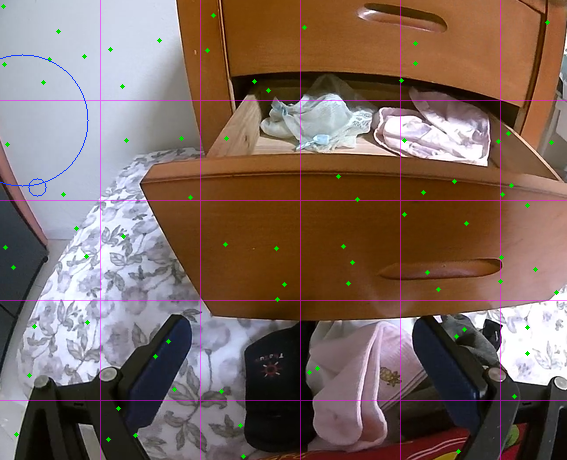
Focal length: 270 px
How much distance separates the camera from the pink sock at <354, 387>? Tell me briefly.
Around 18.1 cm.
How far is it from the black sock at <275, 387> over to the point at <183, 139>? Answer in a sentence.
They're about 71.8 cm apart.
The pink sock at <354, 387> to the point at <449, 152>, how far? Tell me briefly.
roughly 27.4 cm
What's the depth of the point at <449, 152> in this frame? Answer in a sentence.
That's 26.7 cm.
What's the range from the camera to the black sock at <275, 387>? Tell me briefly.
Roughly 25.4 cm.
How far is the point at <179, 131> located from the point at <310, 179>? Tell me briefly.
Just about 73.4 cm.
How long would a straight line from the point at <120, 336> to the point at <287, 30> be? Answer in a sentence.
I get 46.0 cm.
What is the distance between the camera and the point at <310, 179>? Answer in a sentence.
The point at <310, 179> sits about 12.0 cm away.
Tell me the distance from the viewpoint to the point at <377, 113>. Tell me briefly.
31.9 cm.
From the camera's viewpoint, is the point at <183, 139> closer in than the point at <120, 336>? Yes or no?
no
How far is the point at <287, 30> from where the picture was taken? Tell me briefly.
Roughly 22.2 cm from the viewpoint.
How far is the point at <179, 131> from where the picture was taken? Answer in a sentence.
That's 72.1 cm.
